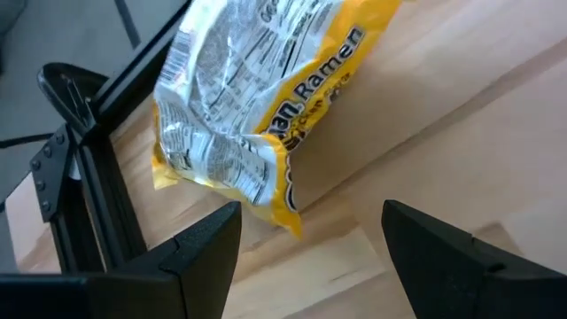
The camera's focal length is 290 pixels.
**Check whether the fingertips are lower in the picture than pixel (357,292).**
No.

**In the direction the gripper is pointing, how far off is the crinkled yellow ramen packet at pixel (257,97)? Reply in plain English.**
1.8 cm.

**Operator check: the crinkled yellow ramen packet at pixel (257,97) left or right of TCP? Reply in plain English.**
Should be left.

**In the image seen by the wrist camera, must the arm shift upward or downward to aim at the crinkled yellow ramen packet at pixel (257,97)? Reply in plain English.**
Move up in the image.

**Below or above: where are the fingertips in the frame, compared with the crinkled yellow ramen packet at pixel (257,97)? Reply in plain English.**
In the frame, the fingertips are below the crinkled yellow ramen packet at pixel (257,97).

